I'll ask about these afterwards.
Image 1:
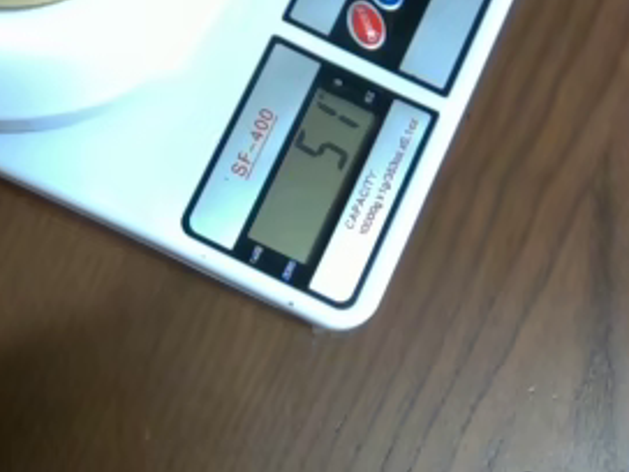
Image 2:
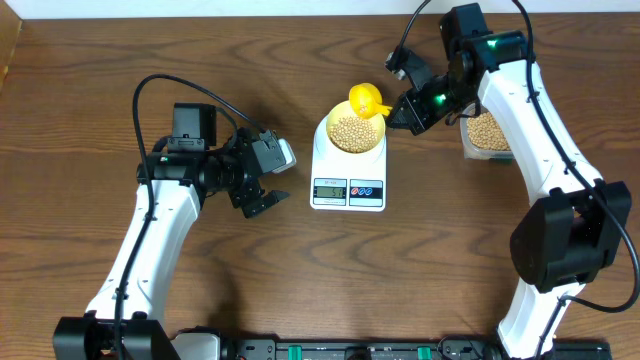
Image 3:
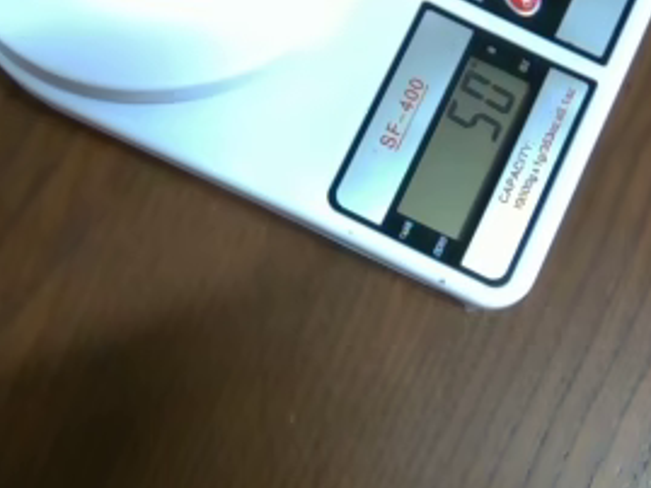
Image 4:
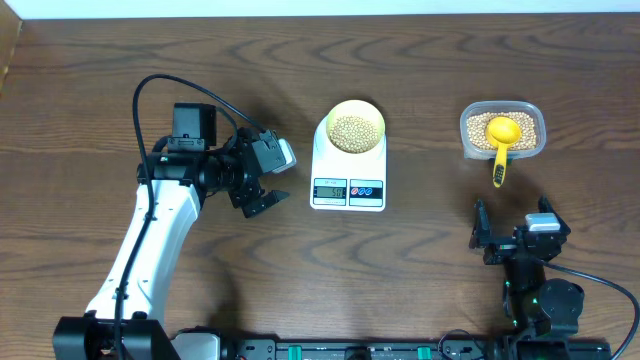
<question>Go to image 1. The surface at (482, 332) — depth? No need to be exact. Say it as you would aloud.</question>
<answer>twenty-four centimetres</answer>
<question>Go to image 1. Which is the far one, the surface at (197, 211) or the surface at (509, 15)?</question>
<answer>the surface at (509, 15)</answer>
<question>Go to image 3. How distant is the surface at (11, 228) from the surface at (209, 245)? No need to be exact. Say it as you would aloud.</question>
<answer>six centimetres</answer>
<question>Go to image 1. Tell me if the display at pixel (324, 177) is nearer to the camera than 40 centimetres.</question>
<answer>yep</answer>
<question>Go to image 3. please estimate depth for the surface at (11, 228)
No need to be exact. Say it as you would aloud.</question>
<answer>twenty-four centimetres</answer>
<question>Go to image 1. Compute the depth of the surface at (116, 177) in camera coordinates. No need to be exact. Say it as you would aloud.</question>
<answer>twenty-two centimetres</answer>
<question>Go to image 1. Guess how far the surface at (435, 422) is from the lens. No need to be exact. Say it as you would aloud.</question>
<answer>twenty-three centimetres</answer>
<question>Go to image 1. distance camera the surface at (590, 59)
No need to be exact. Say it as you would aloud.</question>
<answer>twenty-seven centimetres</answer>
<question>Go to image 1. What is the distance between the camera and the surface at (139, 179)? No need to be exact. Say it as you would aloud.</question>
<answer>twenty-two centimetres</answer>
